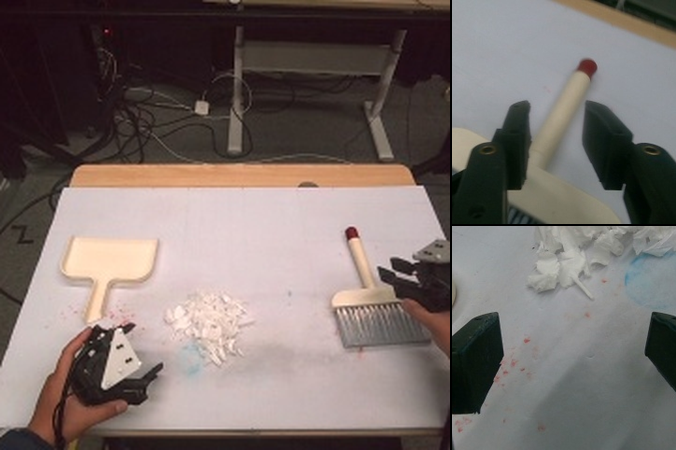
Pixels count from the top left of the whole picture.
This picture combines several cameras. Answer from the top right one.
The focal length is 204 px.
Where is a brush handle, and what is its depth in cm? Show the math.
Location: (562, 112)
Opposite edges: (553, 106), (572, 117)
Apparent span = √((572 − 553)² + (117 − 106)²) = 22 px
Real span ≈ 2.1 cm
Distance = focal length × real span / apparent span = 204 × 2.1 / 22 = 19.5 cm
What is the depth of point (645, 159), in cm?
6.6
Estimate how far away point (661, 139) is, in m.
0.191
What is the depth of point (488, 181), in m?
0.058
